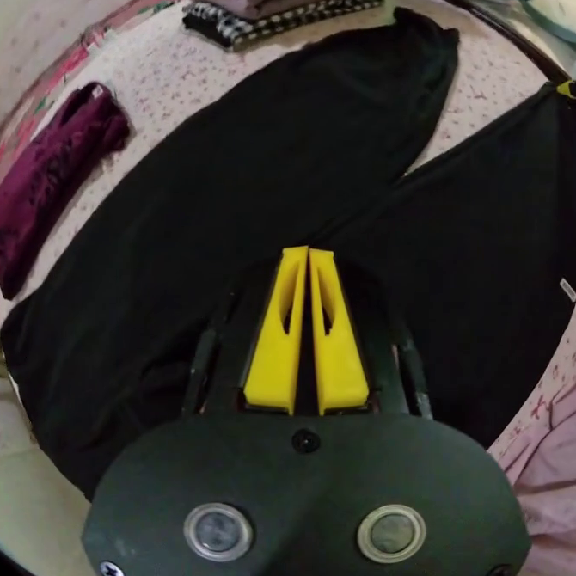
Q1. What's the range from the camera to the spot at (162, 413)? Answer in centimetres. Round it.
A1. Approx. 24 centimetres

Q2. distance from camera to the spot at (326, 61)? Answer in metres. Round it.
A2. Approx. 0.27 metres

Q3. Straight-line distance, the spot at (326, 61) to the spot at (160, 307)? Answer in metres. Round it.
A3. Approx. 0.42 metres

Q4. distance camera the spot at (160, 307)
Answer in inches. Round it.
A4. Approx. 10 inches

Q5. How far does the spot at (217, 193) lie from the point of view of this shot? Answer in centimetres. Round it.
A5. Approx. 26 centimetres

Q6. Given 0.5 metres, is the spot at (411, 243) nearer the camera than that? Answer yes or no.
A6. Yes

